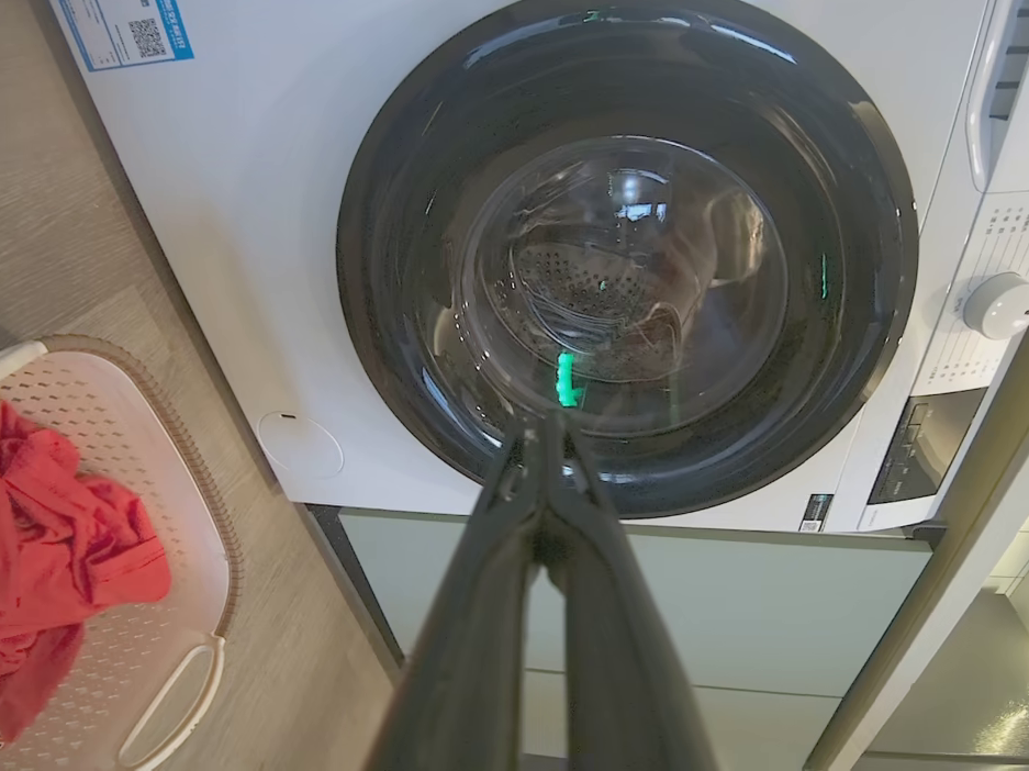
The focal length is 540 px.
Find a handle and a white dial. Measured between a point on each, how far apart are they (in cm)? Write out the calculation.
Handle: pixel (214, 646), depth ≈ 44.0 cm
White dial: pixel (1005, 300), depth ≈ 41.2 cm
Difference across the image ≈ 69.9 cm
Depth difference = 44.0 - 41.2 = 2.8 cm
Distance = √(difference across the image² + depth difference²) = √(69.9² + 2.8²) = 70.0 cm
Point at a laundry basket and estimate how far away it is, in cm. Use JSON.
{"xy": [132, 701], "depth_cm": 40.0}
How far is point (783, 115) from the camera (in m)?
0.352
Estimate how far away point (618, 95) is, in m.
0.377
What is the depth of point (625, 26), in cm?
33.0
